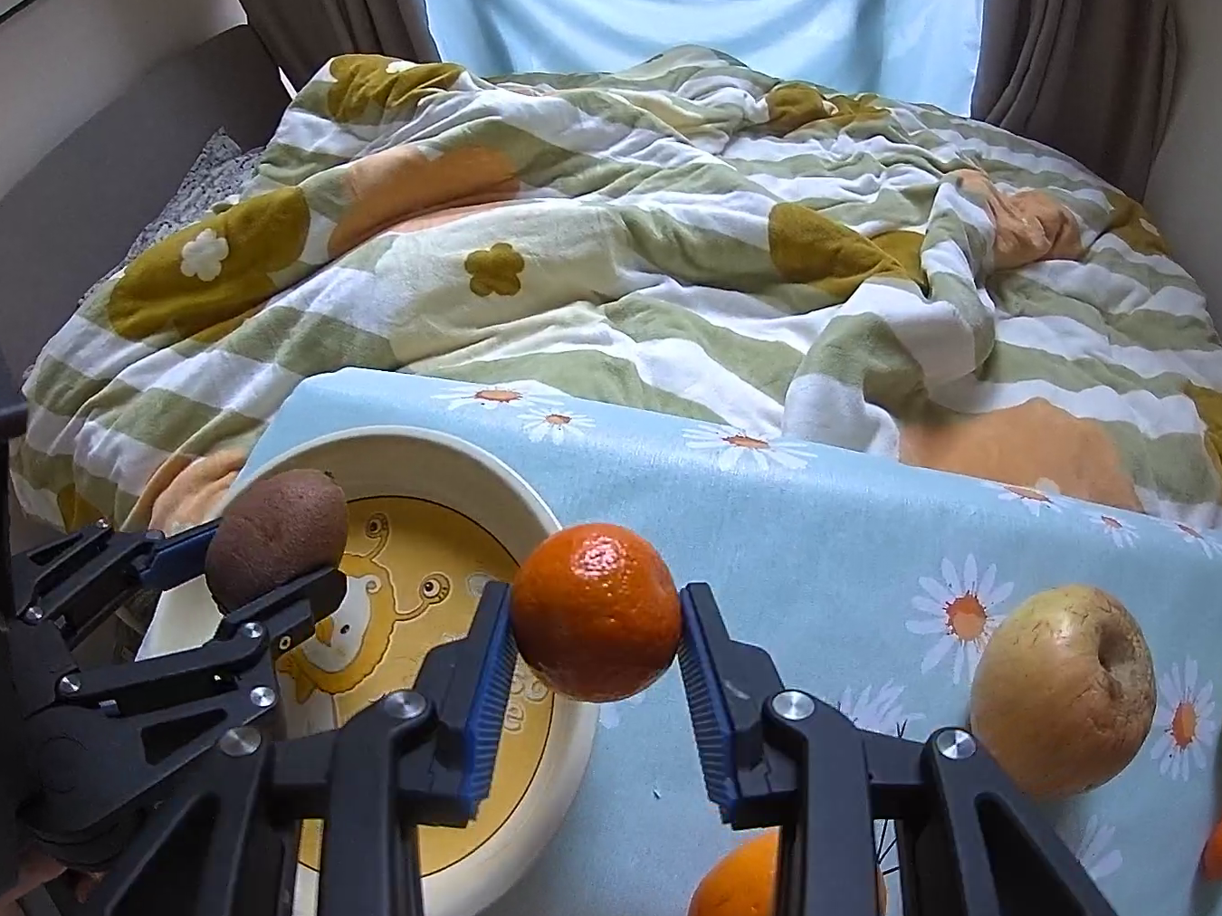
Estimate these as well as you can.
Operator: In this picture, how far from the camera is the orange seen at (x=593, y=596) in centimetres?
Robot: approx. 10.2 centimetres
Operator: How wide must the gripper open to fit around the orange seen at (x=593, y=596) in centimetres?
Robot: approx. 3.3 centimetres
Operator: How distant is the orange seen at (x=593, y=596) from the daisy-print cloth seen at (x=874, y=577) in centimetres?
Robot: approx. 14.3 centimetres
